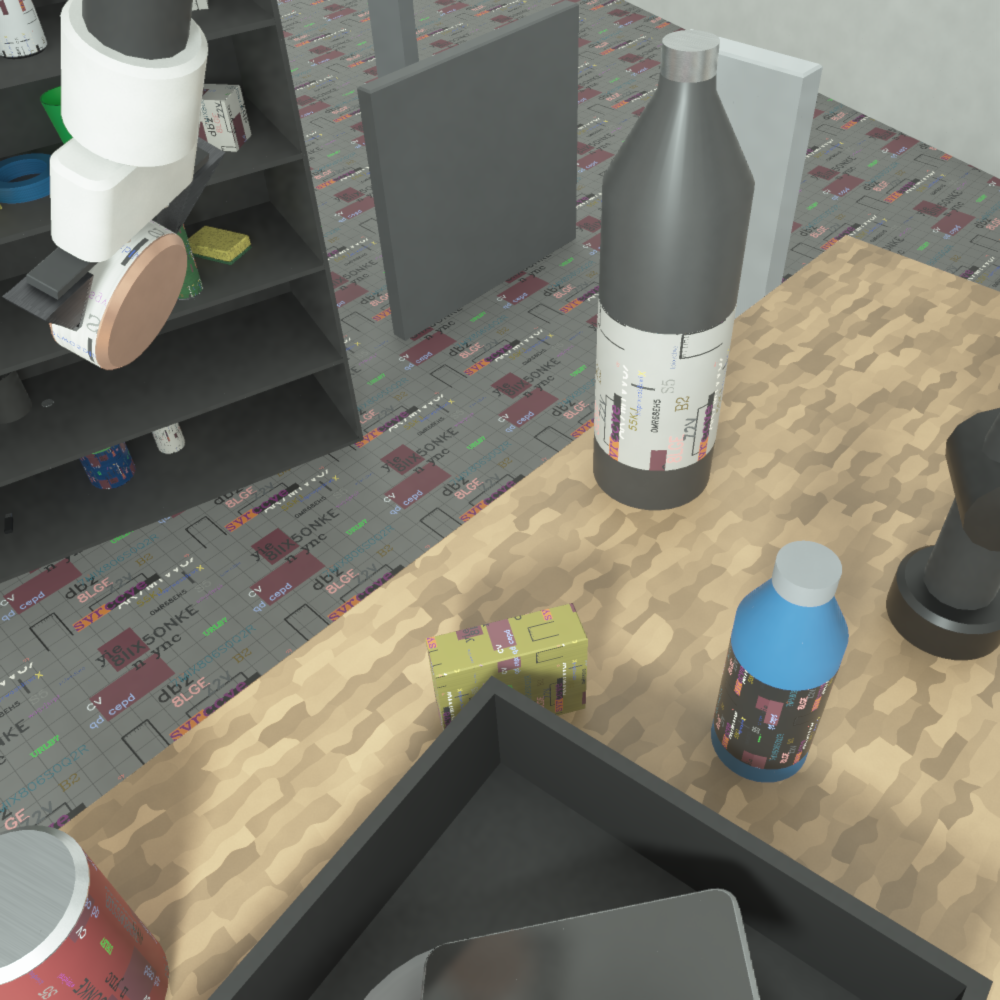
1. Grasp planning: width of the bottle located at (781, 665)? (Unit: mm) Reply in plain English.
Just about 53 mm.
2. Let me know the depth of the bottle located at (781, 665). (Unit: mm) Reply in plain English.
Estimated at 461 mm.
